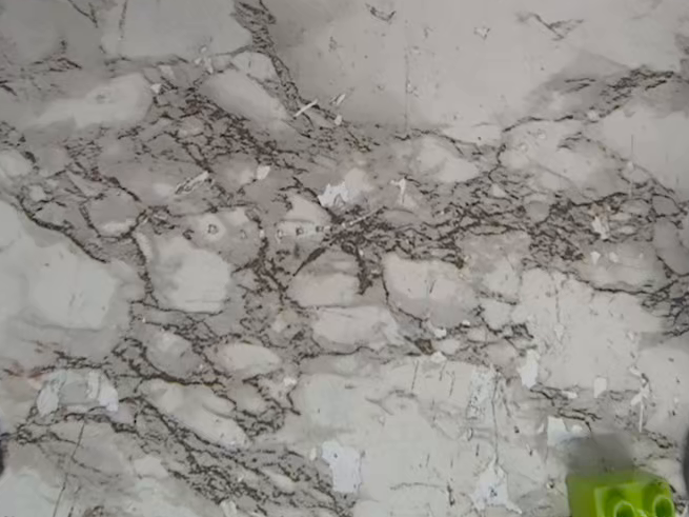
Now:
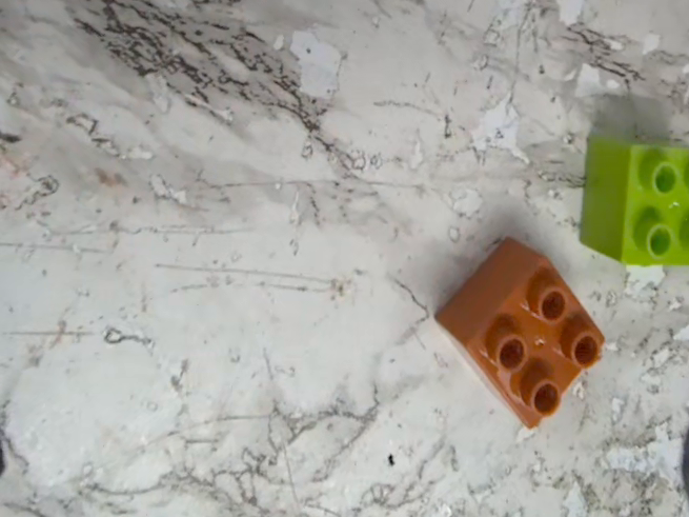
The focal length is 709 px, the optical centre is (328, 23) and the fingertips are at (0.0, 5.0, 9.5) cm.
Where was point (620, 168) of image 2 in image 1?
[591, 510]
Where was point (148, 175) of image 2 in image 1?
out of view
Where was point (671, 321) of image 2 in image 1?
out of view
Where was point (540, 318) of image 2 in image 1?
out of view
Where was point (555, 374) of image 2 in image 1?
out of view
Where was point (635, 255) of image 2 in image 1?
out of view
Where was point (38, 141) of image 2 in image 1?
out of view
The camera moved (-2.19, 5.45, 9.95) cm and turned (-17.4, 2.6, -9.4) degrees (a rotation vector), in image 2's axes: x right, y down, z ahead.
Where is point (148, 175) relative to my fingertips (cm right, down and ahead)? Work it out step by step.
Match in image 1: out of view, so can't triangulate
Estimated depth ≈ 17.9 cm
Right of the camera ≈ -4.5 cm
Down from the camera ≈ 3.6 cm
Offset = (right, down, depth) - fingertips = (-4.5, 3.6, 17.9) - (0.0, 5.0, 9.5) = (-4.5, -1.4, 8.4) cm
Would the fingertips close on that exact spot? no
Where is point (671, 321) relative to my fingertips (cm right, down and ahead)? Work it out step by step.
Match in image 1: out of view, so can't triangulate
Estimated depth ≈ 22.8 cm
Right of the camera ≈ 11.0 cm
Down from the camera ≈ 9.0 cm
Offset = (right, down, depth) - fingertips = (11.0, 9.0, 22.8) - (0.0, 5.0, 9.5) = (11.0, 4.0, 13.3) cm
Would the fingertips close on that exact spot? no
